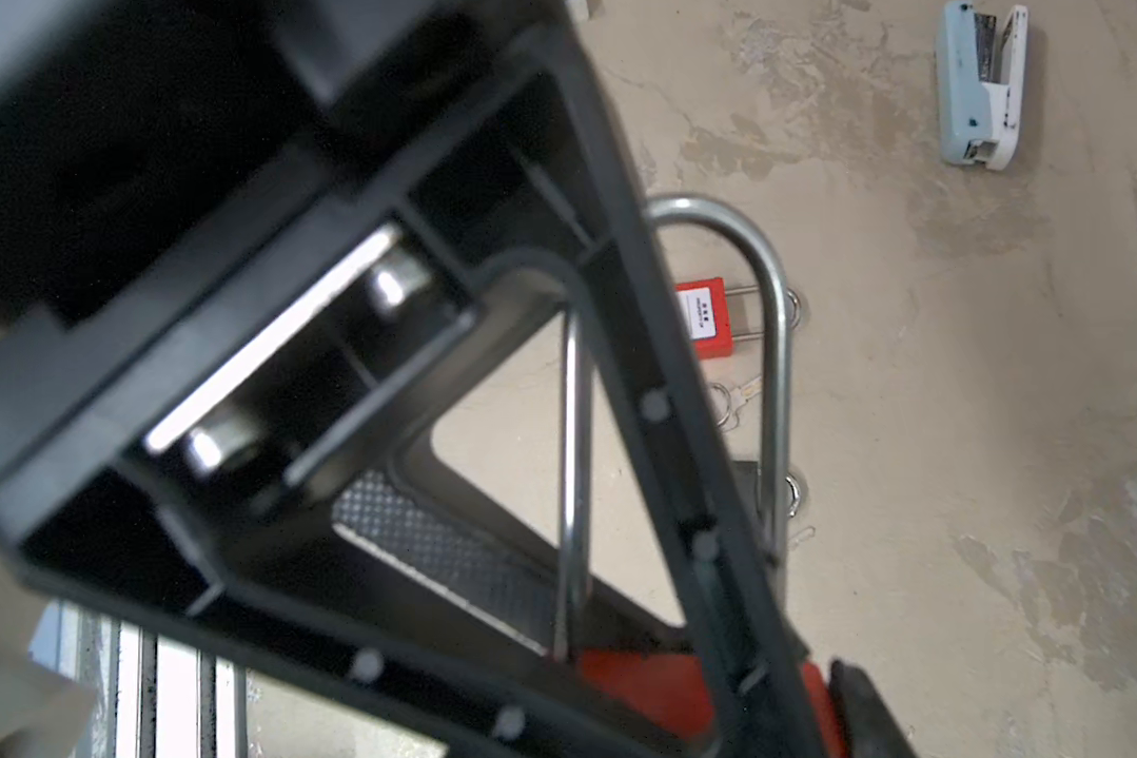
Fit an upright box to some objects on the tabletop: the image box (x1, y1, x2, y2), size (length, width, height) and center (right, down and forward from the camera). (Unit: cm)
- light blue stapler: [938, 0, 1027, 170]; [9.6, 4.7, 3.1]; [24.5, -16.5, 39.3] cm

